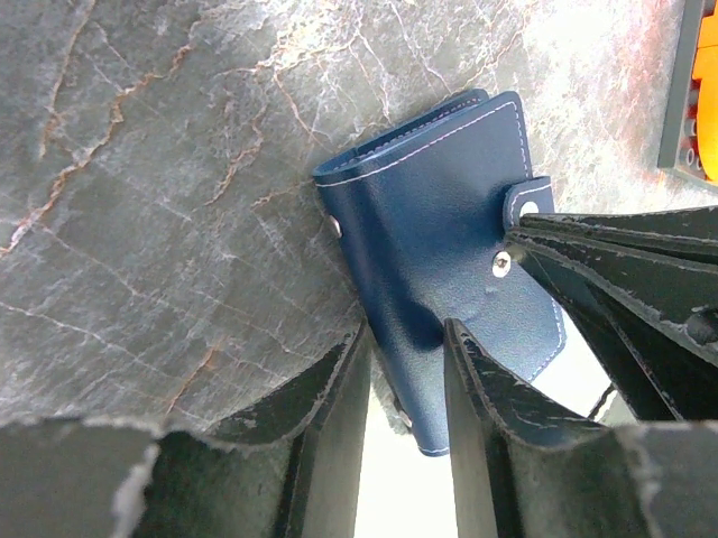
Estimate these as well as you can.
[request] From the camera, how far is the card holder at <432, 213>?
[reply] 13.7 cm
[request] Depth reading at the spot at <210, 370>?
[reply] 12.8 cm
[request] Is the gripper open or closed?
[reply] It's open.
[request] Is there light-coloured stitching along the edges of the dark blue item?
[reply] Yes, there is.
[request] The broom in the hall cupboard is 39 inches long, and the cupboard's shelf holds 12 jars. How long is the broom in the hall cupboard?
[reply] 39 inches
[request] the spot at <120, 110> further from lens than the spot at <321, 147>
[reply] no
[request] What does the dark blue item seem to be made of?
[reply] It seems to be made of leather or imitation leather.
